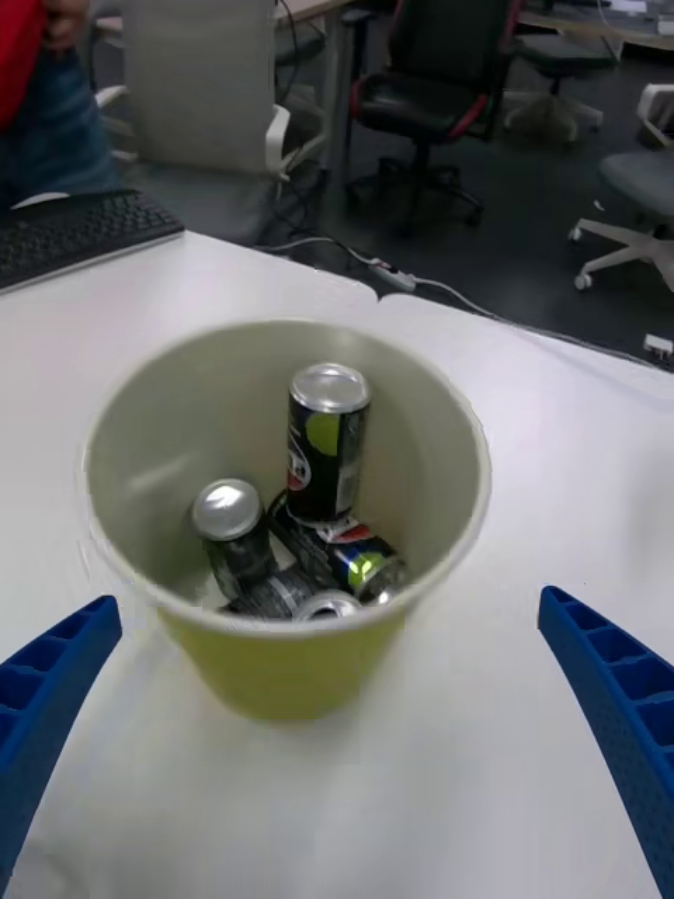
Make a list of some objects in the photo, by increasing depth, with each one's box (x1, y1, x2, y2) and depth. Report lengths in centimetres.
- black soda can: [286, 362, 371, 524], 32.5 cm
- yellow bucket: [81, 320, 490, 719], 36.3 cm
- black soda can: [220, 565, 317, 621], 36.5 cm
- black soda can: [268, 493, 406, 605], 36.5 cm
- black soda can: [191, 479, 277, 598], 38.5 cm
- black keyboard: [0, 190, 184, 292], 76.5 cm
- gray office chair: [98, 0, 286, 246], 172.1 cm
- white power strip: [369, 258, 417, 294], 221.3 cm
- black red office chair: [347, 0, 521, 233], 222.5 cm
- gray office chair: [504, 34, 618, 143], 294.0 cm

